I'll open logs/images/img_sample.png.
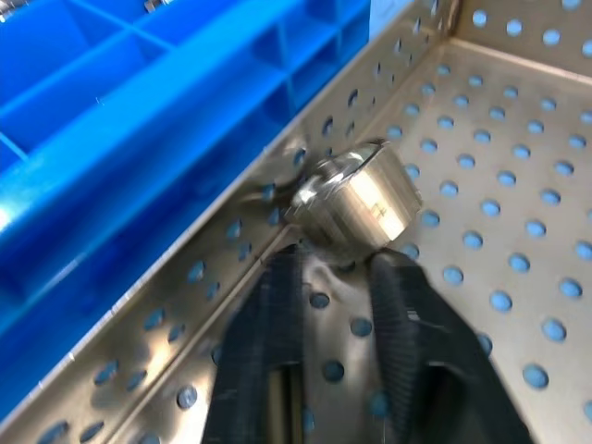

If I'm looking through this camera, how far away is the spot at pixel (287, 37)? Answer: 10.8 cm
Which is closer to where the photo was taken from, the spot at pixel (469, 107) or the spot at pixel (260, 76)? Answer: the spot at pixel (260, 76)
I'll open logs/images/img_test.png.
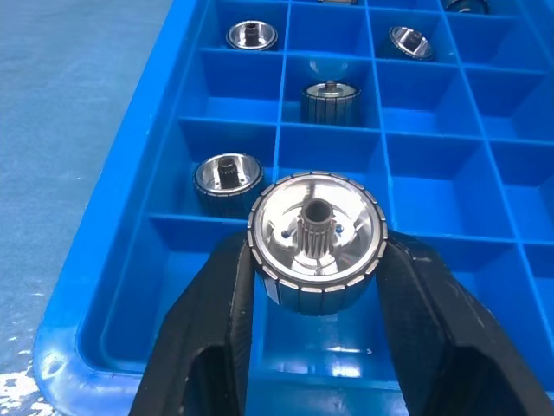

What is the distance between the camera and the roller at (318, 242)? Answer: 9.1 cm
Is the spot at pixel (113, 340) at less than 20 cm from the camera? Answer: yes
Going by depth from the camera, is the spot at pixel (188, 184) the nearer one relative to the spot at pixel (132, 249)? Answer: no
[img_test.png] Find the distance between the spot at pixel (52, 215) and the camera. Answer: 17.2 cm
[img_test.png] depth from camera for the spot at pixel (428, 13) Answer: 21.3 cm
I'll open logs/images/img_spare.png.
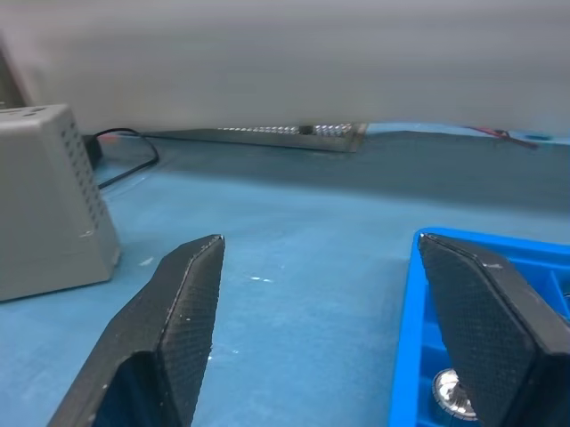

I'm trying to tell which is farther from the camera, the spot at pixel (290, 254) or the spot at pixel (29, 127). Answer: the spot at pixel (290, 254)
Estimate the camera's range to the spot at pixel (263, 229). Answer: 44.3 cm
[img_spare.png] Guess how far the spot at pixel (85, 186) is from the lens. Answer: 34.0 cm
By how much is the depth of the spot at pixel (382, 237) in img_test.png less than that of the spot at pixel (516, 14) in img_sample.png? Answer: 5.8 cm
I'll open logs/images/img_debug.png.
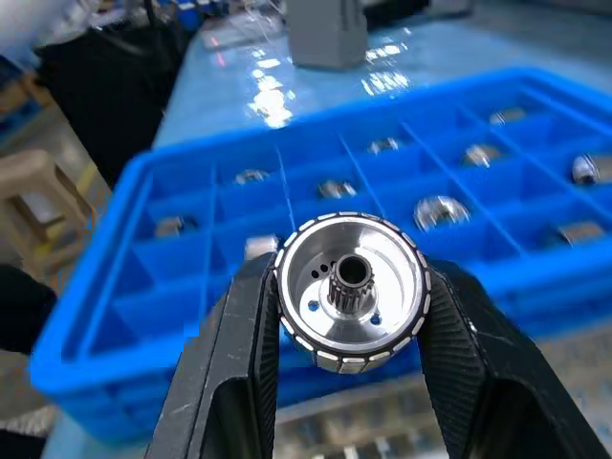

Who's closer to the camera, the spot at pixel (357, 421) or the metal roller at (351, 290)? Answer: the metal roller at (351, 290)
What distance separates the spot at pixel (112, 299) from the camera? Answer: 19.2 cm
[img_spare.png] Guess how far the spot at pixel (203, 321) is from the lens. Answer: 8.2 cm
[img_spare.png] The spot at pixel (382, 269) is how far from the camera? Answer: 36.5 cm
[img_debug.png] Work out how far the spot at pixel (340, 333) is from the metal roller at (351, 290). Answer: 1.1 cm
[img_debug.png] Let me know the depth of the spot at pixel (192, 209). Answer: 25.6 cm
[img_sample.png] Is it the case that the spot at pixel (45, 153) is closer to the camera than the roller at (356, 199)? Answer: yes
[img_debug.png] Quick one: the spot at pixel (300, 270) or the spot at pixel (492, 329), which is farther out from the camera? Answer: the spot at pixel (300, 270)
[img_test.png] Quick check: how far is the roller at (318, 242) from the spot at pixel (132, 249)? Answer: 6.4 cm
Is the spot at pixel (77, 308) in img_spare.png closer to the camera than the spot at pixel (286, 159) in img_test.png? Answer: no
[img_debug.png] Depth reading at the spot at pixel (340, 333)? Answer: 8.3 cm
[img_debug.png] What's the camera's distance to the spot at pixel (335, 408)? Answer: 15.8 cm
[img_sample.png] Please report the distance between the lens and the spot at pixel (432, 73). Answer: 16.0 cm
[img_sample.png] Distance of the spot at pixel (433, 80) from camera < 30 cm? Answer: yes
